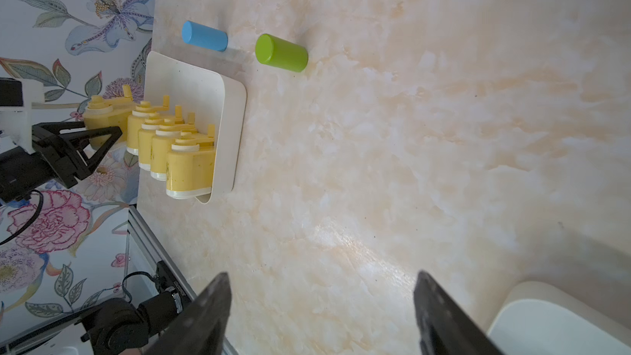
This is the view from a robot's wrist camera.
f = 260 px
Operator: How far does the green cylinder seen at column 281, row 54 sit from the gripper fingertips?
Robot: 233 millimeters in a straight line.
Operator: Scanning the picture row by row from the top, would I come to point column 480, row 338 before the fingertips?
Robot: No.
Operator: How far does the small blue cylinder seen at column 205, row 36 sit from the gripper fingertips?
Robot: 381 millimeters in a straight line.
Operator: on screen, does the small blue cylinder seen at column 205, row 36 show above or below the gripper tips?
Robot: The small blue cylinder seen at column 205, row 36 appears above the gripper tips in the 2D image.
